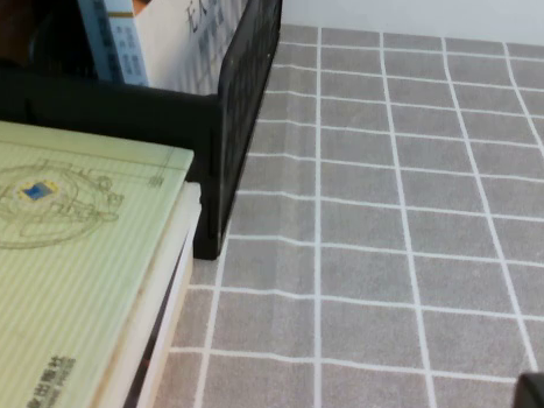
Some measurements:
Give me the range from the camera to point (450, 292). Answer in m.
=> 0.36 metres
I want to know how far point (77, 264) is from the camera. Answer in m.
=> 0.25 metres
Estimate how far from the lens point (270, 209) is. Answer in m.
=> 0.39 metres
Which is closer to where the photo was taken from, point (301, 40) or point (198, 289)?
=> point (198, 289)
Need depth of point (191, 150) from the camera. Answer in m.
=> 0.32 metres
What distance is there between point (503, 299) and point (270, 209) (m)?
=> 0.13 metres
